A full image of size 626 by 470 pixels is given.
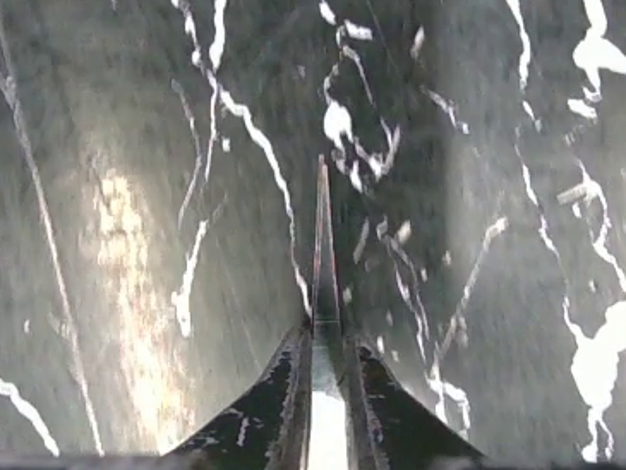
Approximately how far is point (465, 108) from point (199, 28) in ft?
0.191

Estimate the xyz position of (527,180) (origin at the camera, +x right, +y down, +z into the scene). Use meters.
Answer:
(0.048, -0.012, 0.147)

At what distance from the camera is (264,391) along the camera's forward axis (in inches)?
4.14

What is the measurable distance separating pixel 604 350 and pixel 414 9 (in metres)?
0.091

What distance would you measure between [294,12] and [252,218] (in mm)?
45

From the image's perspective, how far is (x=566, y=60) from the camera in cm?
14.0

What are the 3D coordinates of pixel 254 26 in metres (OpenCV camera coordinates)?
(-0.012, -0.043, 0.141)

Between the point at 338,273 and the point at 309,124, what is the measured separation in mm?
34

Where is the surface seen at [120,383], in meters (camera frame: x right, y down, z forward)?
(-0.047, 0.036, 0.164)

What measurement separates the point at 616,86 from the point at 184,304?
0.107 m

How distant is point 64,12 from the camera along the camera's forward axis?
0.142 m

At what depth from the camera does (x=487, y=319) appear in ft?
0.513

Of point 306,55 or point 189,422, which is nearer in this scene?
point 306,55

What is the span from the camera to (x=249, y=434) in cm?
8.8

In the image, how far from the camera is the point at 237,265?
0.508ft

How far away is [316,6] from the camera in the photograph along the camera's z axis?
14.0cm

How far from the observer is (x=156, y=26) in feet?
0.465

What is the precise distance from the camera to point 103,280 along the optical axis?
0.157 meters

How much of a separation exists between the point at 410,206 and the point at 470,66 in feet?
0.106
